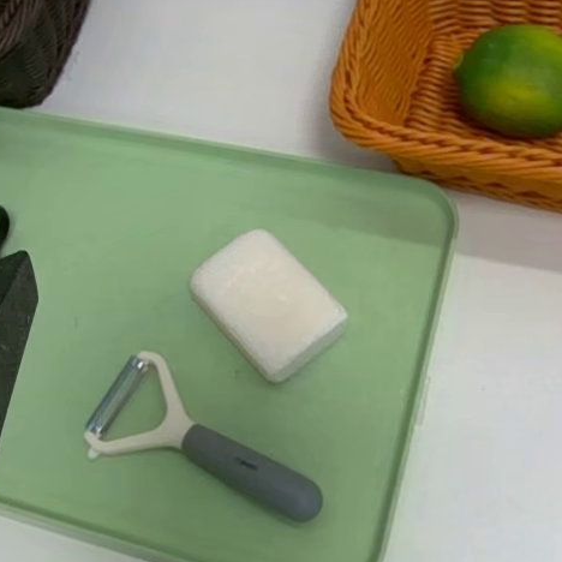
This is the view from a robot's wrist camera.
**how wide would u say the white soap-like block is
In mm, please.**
~61mm

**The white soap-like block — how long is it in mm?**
~89mm

